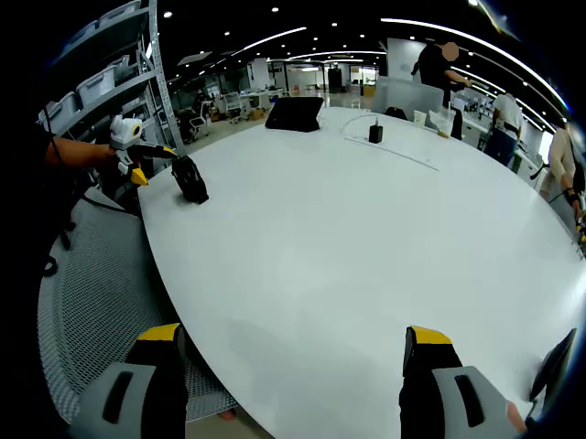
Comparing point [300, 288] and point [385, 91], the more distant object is point [385, 91].
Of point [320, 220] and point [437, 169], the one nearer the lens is point [320, 220].
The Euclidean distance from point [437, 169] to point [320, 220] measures 0.378 metres.
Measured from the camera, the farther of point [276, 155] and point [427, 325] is point [276, 155].
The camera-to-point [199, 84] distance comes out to 3.532 metres.
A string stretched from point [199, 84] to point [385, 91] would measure 5.057 metres.
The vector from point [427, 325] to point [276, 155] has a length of 0.464 metres.
